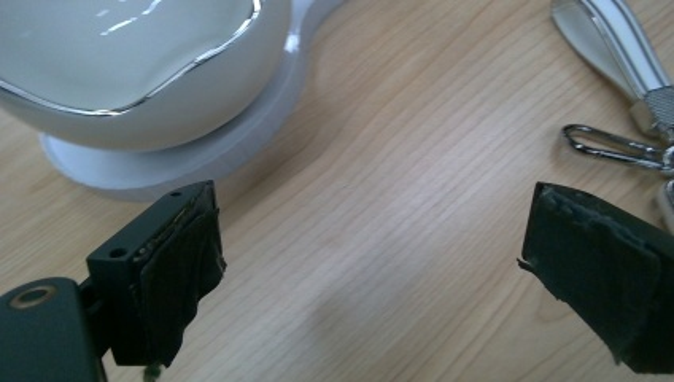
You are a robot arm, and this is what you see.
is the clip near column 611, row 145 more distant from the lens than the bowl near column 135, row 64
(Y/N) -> N.
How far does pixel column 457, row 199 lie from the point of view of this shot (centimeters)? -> 15.4 centimeters.
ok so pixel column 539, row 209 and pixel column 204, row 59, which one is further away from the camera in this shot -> Pixel column 204, row 59.
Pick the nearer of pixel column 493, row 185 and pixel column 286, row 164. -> Pixel column 493, row 185.
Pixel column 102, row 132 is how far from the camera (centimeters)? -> 12.9 centimeters.
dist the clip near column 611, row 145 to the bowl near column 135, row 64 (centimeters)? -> 23.6 centimeters.
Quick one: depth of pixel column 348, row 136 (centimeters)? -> 17.9 centimeters.
